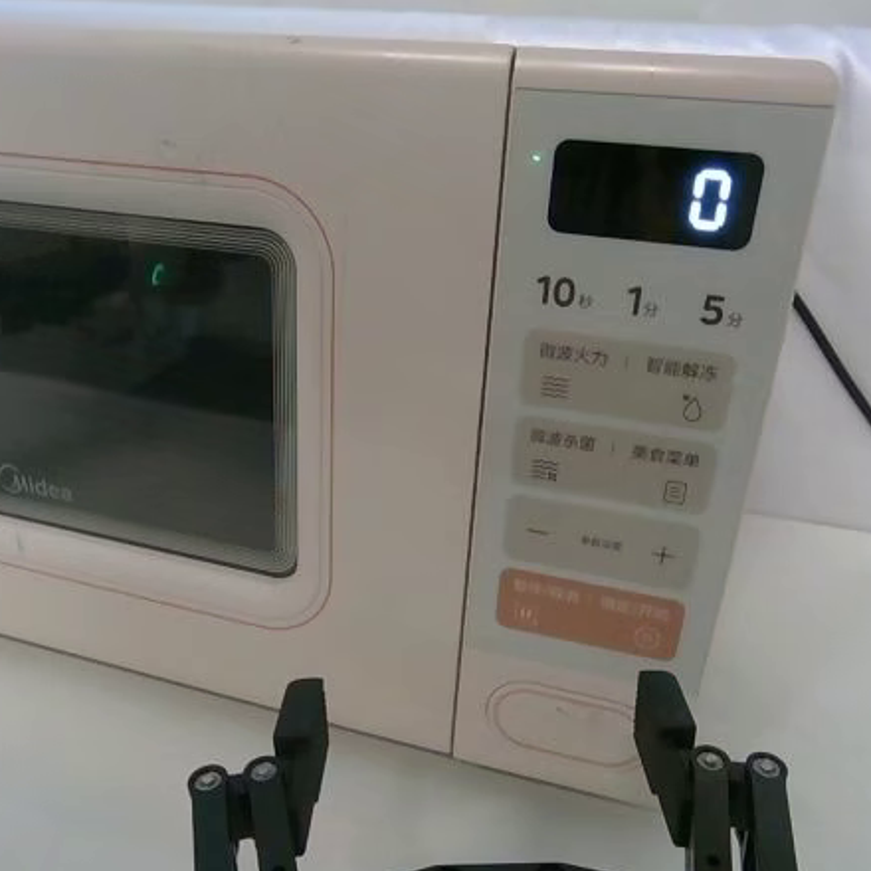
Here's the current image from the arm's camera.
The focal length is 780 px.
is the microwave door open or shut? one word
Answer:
Shut
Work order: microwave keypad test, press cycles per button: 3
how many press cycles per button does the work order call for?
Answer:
The work order calls for 3 press cycles per button.
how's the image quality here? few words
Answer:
Slightly soft, dim, panel still readable
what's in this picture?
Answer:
A pale Midea microwave with a lit control panel stands on a white surface, with two black gripper jaws in the foreground.
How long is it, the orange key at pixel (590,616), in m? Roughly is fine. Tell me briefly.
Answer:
Estimated 0.06 meters.
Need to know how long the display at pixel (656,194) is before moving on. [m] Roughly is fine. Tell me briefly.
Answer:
Roughly 0.05 meters.
